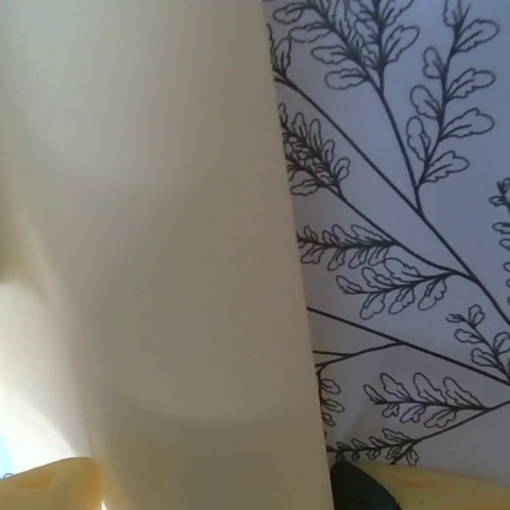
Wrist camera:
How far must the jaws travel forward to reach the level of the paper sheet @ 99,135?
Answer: 0.9 centimetres
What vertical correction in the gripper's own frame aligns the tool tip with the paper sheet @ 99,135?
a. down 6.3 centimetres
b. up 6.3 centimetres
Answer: b.
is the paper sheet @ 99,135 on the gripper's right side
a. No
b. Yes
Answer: a.
